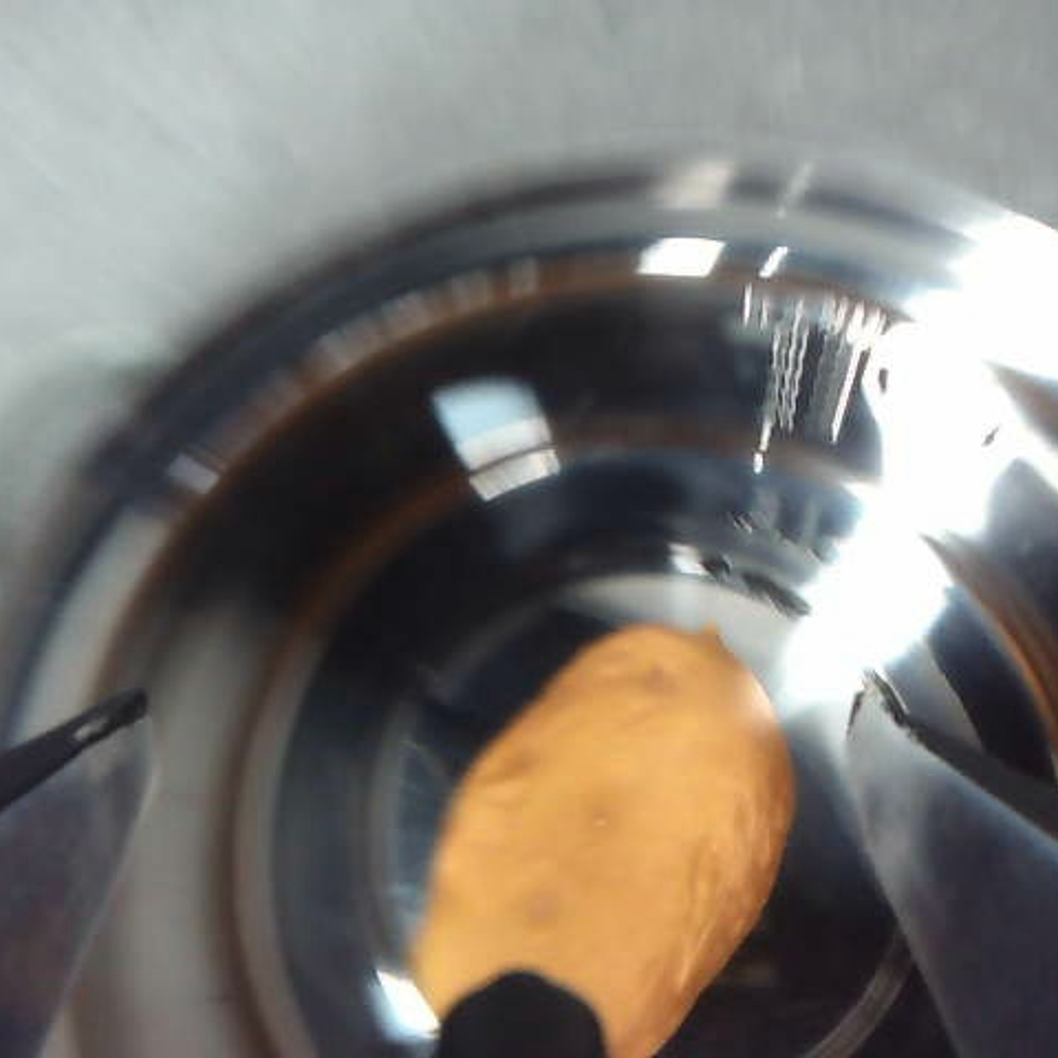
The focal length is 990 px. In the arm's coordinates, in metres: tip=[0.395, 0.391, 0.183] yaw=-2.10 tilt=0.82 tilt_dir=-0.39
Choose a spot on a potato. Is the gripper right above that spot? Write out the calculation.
Potato: pixel (607, 858)
Going straight down, the gripper lands at: (545, 792)
Gap right in the image ≈ 0.011 m
Gap up in the image ≈ -0.012 m
Image right, in the arm's axes = (cos(yaw), sin(yaw)) = (cos(-2.10), sin(-2.10)) = (-0.505, -0.863)
Image up, in the arm's axes = (-sin(yaw), cos(yaw)) = (0.863, -0.505)
Move = gap right * image right + gap up * image up = 0.011 * (-0.505, -0.863) + (-0.012) * (0.863, -0.505) = (-0.016, -0.003) m
Target = tip + move = (0.395, 0.391) + (-0.016, -0.003) = (0.379, 0.388) m
Distance to move = sqrt((-0.016)^2 + (-0.003)^2) = 0.016 m
Lined up (within 0.02 m)? 0.016 < 0.02, so yes
